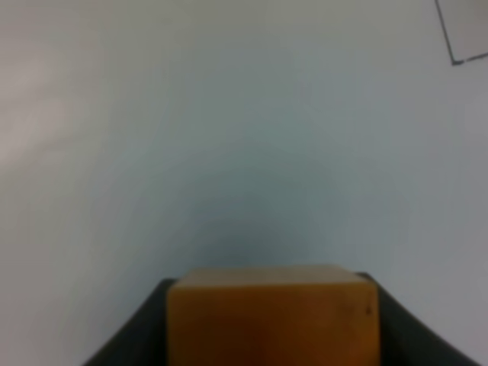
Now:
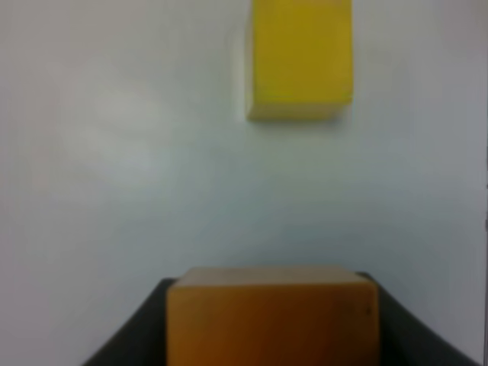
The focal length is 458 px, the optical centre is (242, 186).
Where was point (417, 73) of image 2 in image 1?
out of view
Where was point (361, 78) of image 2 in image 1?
out of view
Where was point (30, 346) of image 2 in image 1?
on the gripper
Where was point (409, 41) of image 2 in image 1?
out of view
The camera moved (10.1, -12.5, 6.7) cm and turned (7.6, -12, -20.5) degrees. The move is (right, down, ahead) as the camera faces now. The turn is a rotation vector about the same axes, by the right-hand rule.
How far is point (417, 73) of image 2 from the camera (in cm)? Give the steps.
In image 1: out of view, so can't triangulate
Estimated depth ≈ 22.4 cm
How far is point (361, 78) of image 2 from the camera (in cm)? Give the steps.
In image 1: out of view, so can't triangulate
Estimated depth ≈ 22.1 cm
